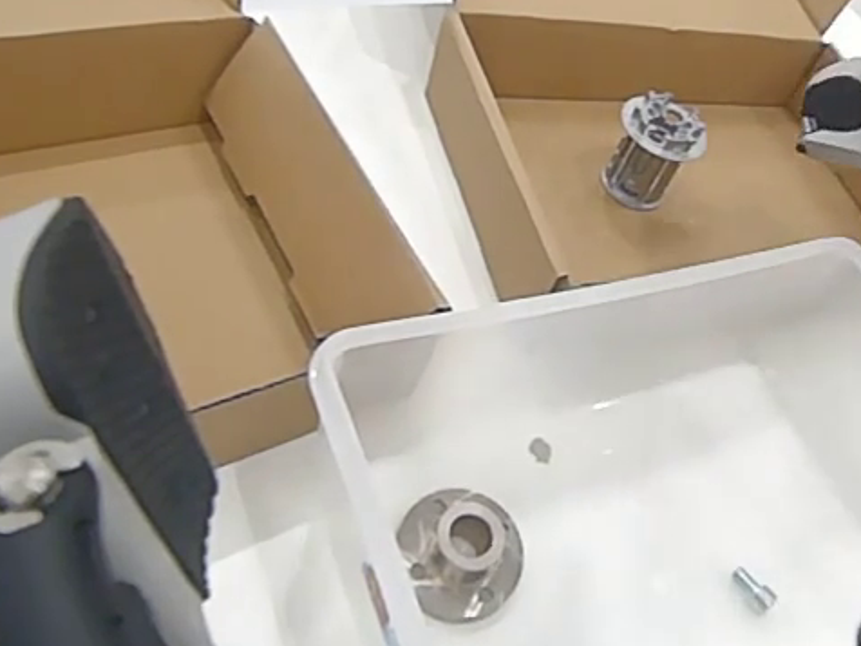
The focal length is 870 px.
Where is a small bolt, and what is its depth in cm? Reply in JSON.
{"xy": [749, 587], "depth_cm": 41.4}
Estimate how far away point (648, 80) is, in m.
0.63
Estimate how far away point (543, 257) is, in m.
0.43
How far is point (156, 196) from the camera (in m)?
0.46
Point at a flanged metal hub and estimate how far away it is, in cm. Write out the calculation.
Position in the image: (463, 552)
Edges: (442, 491), (486, 619)
Span in pixels = √((486 − 442)² + (619 − 491)²) = 135 px
Real span ≈ 5.7 cm
Distance = focal length × real span ÷ span in pixels = 870 × 5.7 ÷ 135 = 36.7 cm
